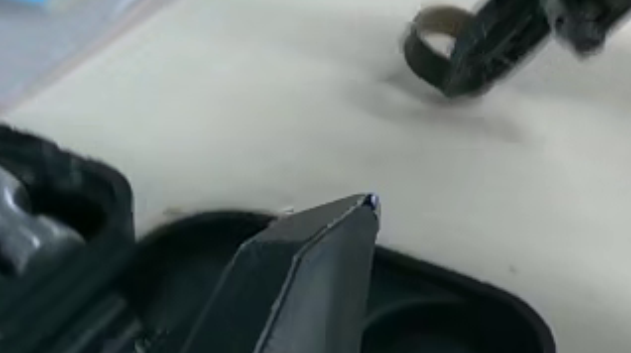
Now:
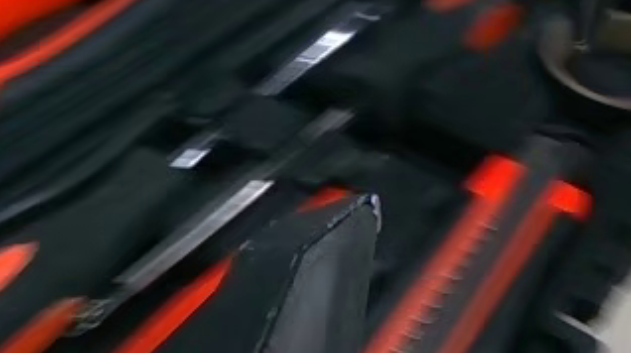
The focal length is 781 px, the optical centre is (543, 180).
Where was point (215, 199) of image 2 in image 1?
out of view
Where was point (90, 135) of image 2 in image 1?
out of view
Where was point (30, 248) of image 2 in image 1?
out of view
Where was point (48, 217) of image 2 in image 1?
out of view
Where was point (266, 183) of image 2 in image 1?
out of view
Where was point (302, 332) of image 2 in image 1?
on the gripper
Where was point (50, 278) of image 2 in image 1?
out of view
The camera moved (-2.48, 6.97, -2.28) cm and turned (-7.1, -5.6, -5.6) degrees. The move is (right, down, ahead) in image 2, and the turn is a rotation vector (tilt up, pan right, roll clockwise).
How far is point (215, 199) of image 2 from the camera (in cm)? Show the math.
Match in image 1: out of view, so can't triangulate
Depth: about 18.9 cm
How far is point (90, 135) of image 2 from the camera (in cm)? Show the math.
Match in image 1: out of view, so can't triangulate
Depth: about 19.0 cm
